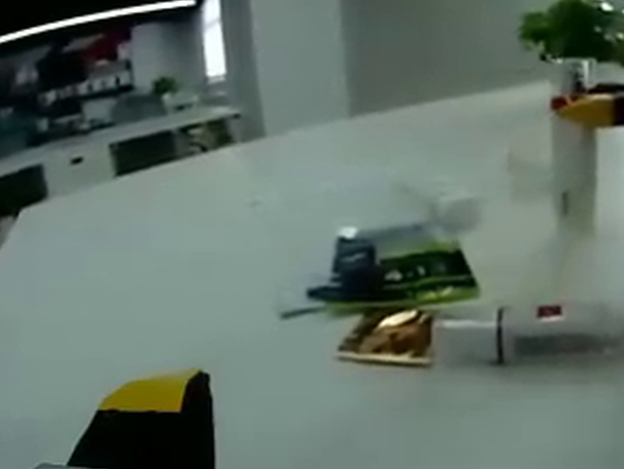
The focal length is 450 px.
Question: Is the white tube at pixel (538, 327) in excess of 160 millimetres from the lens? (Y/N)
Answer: Y

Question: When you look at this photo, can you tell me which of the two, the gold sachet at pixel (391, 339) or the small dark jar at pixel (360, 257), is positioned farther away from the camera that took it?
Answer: The small dark jar

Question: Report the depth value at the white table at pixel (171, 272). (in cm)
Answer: 47.4 centimetres

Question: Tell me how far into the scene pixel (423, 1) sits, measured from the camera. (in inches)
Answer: 119.0 inches

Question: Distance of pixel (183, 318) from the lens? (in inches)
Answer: 14.9 inches

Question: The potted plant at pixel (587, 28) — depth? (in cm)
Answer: 83.9 centimetres

